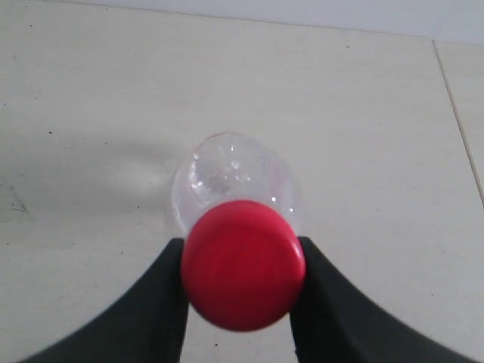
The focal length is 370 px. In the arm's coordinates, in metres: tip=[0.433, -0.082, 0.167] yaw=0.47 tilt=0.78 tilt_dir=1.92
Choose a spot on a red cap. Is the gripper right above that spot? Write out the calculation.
Red cap: at (244, 264)
Spot straight below the gripper: (245, 270)
Gap right in the picture ≈ -0.005 m
Gap up in the picture ≈ -0.003 m
Picture right, in the arm's axes = (cos(yaw), sin(yaw)) = (cos(0.47), sin(0.47)) = (0.892, 0.453)
Picture up, in the arm's axes = (-sin(yaw), cos(yaw)) = (-0.453, 0.892)
Move = gap right * picture right + gap up * picture up = -0.005 * (0.892, 0.453) + (-0.003) * (-0.453, 0.892) = (-0.003, -0.005) m
Goal = tip + move = (0.433, -0.082) + (-0.003, -0.005) = (0.430, -0.087) m
Length of the move = sqrt((-0.003)^2 + (-0.005)^2) = 0.006 m
Lined up (within 0.02 m)? 0.006 < 0.02, so yes
